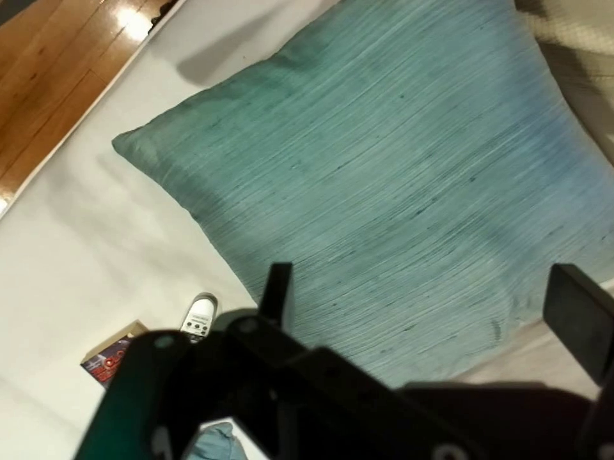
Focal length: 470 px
1. Is pixel (215, 409) nearer the camera than the teal pillow @ (401, 192), or is it the reverse?
pixel (215, 409)
2. Please report the distance between the lens and pixel (185, 305). A rough figure will do. Spell it out.
twenty-nine inches
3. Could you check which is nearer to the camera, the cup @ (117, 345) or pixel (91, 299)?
not in view
